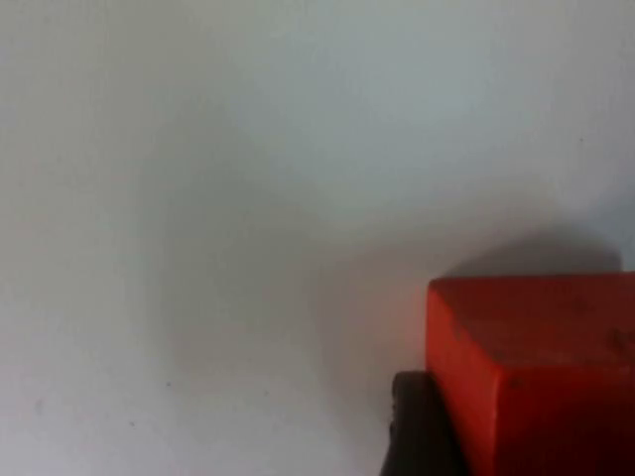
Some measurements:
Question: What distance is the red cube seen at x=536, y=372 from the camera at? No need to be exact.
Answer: 7 cm

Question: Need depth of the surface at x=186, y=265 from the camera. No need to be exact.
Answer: 11 cm

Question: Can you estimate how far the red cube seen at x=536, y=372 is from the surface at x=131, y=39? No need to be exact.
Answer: 8 cm

